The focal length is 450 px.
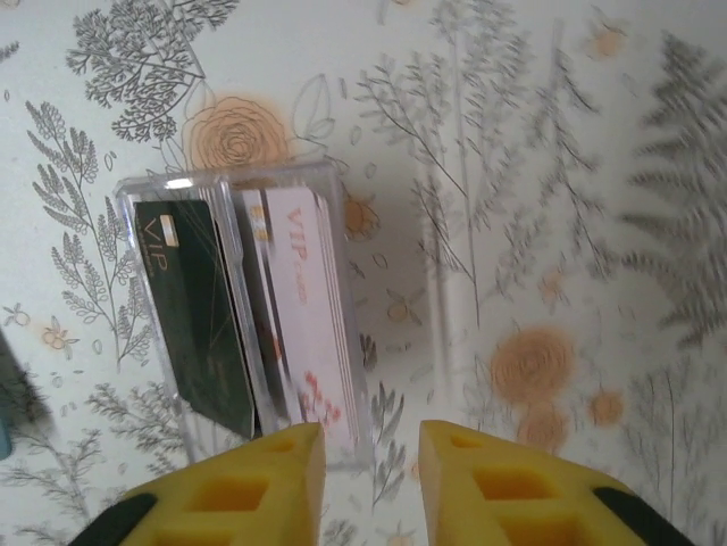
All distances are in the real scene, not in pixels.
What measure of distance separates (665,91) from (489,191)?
0.306ft

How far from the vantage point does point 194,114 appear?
6.78 inches

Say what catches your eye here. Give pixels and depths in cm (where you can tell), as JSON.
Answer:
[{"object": "credit cards", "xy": [307, 307], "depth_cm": 14.3}, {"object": "small clear plastic tray", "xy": [227, 182]}]

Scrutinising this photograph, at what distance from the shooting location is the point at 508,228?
0.205 m

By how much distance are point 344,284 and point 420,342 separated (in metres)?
0.087

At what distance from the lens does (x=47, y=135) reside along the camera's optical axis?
0.166 metres

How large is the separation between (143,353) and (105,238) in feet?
0.170

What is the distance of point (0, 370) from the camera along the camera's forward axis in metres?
0.185

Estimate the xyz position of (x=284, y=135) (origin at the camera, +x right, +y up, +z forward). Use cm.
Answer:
(-3.3, 5.5, 17.9)

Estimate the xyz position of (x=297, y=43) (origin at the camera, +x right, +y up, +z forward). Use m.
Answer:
(-0.027, 0.089, 0.172)

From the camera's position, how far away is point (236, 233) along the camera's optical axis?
5.31 inches

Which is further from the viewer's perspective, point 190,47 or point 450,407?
point 450,407

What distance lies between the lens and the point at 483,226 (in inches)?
7.97

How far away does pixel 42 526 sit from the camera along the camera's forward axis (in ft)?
0.673

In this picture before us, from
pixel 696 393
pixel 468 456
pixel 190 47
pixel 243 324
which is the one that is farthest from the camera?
pixel 696 393

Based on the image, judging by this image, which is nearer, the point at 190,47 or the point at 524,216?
the point at 190,47

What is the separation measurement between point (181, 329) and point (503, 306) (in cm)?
14.4

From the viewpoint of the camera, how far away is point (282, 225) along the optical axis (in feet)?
0.450
